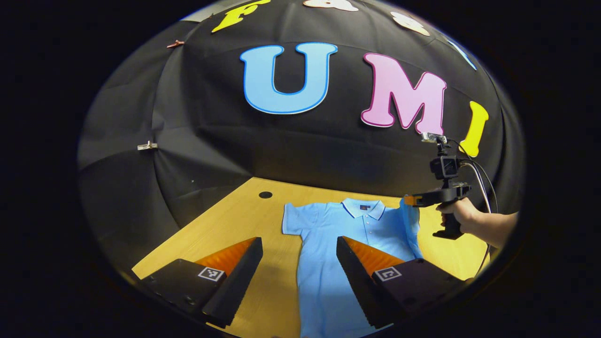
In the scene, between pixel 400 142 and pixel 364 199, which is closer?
pixel 400 142

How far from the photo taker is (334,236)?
35.1 cm

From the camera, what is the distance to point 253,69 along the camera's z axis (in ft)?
1.28

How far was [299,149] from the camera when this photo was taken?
51.5cm

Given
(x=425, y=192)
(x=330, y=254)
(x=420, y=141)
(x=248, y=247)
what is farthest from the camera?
(x=425, y=192)

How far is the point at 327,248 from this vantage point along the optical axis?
0.31 metres

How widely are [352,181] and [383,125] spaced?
0.26 metres

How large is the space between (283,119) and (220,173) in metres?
0.39

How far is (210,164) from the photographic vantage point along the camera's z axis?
582mm

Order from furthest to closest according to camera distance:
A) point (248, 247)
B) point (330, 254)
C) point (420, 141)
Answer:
point (420, 141)
point (330, 254)
point (248, 247)

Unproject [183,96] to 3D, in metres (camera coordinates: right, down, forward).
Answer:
(-0.536, -0.398, 0.452)

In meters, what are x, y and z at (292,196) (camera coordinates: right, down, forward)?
(-0.024, 0.103, 0.536)

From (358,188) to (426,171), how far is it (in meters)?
0.30

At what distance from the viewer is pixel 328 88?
15.13 inches

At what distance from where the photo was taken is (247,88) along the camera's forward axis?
0.42 metres

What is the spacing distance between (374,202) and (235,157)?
0.59 metres

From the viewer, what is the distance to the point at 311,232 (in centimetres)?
36.6

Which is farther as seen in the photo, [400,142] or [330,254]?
[400,142]

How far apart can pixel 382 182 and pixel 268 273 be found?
0.50 m

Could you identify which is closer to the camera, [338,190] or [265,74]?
[265,74]

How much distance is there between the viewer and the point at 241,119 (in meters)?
0.49

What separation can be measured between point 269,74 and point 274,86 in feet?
0.19

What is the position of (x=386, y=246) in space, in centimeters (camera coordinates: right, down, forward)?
(22.4, 21.8, 29.4)
